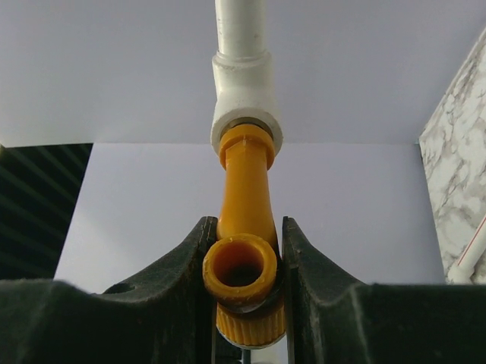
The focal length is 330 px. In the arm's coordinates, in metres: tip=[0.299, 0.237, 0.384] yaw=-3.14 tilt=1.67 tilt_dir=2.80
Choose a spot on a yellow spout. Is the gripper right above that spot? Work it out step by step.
Yellow spout: pixel (241, 259)
Going straight down, the gripper lands: right of the image
Offset right in the image ~ -0.045 m
Offset up in the image ~ -0.022 m
Image right, in the arm's axes = (cos(yaw), sin(yaw)) = (cos(-3.14), sin(-3.14)) = (-1.000, -0.002)
Image up, in the arm's axes = (-sin(yaw), cos(yaw)) = (0.002, -1.000)
Move = offset right * image right + offset up * image up = -0.045 * (-1.000, -0.002) + (-0.022) * (0.002, -1.000) = (0.045, 0.022) m
New position = tip + move = (0.299, 0.237) + (0.045, 0.022) = (0.344, 0.259) m
Length of the move = sqrt(0.045**2 + 0.022**2) = 0.050 m
Lined up (within 0.02 m)? 0.050 >= 0.02, so no
